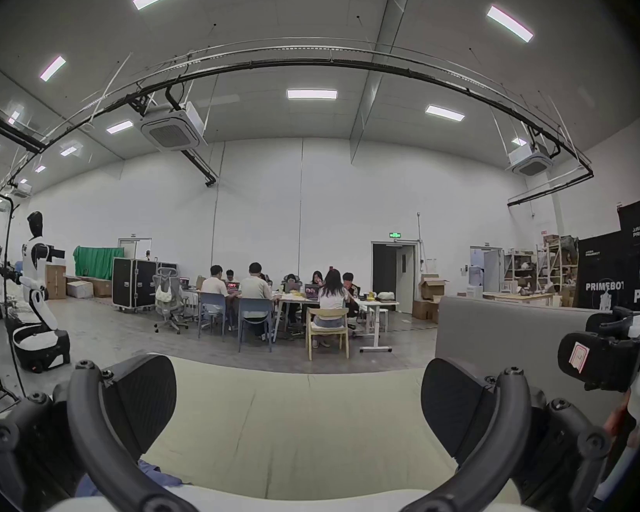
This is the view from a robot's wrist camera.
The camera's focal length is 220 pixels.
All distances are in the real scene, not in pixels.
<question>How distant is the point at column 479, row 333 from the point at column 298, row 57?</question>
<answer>3.42 m</answer>
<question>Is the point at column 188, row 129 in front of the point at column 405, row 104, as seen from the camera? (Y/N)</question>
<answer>Y</answer>
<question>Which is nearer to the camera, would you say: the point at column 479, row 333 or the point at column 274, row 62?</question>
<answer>the point at column 479, row 333</answer>
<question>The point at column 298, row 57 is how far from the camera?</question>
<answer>2.13 m</answer>
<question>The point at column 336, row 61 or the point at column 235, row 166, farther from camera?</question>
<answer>the point at column 235, row 166</answer>
